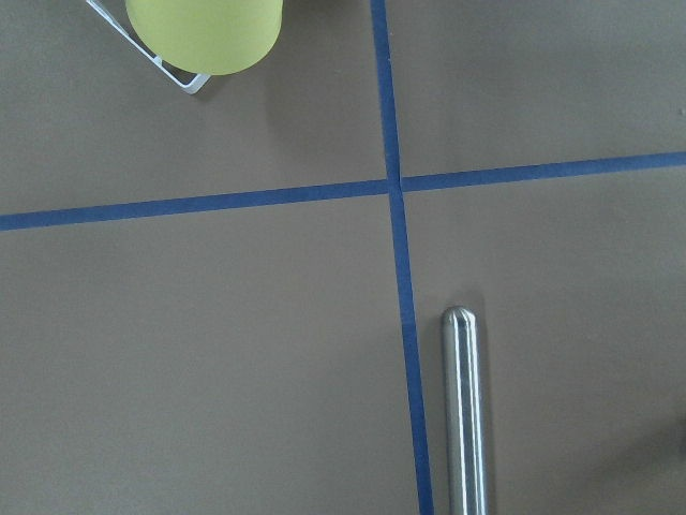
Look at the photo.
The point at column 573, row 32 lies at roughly 33.7 centimeters from the camera.
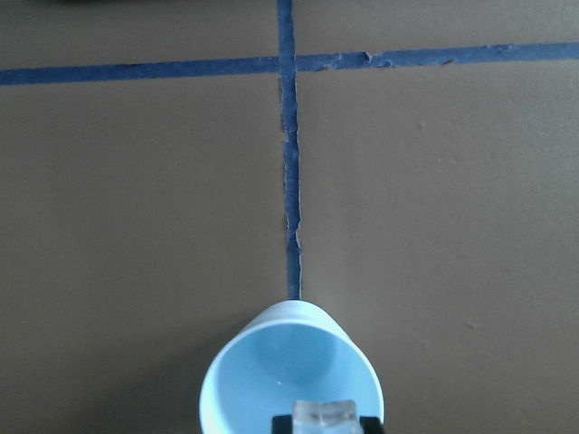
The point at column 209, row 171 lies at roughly 25.7 centimeters from the camera.
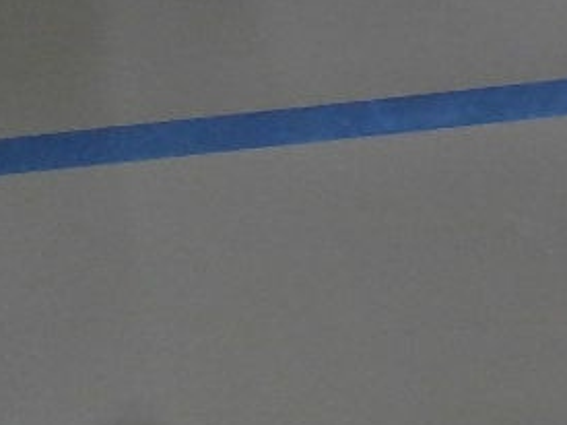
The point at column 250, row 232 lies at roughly 23.7 centimeters from the camera.
